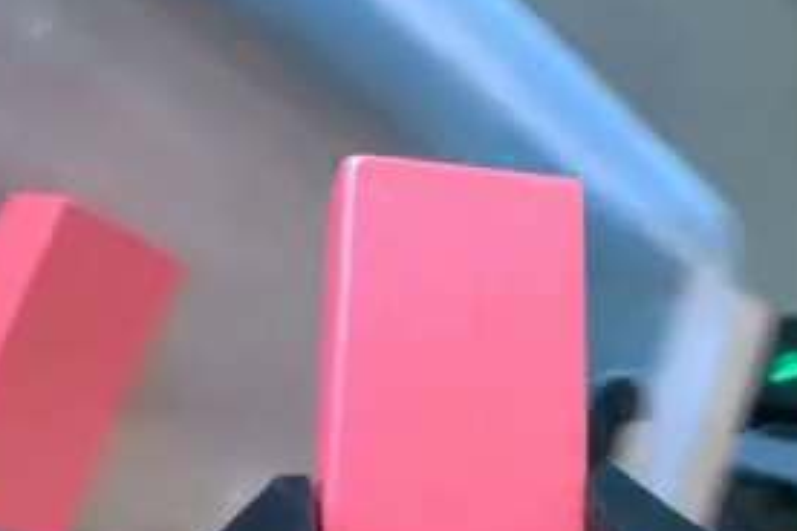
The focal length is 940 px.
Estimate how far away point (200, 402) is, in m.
0.238
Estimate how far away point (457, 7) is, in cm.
18.3
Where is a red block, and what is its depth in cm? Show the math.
Pixel: (454, 298)
Opposite edges: (319, 432), (584, 432)
Apparent size = 584 - 319 = 265 px
Physical size ≈ 2.9 cm
Distance = focal length * physical size / apparent size = 940 * 2.9 / 265 = 10.3 cm
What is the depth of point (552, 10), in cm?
155.9
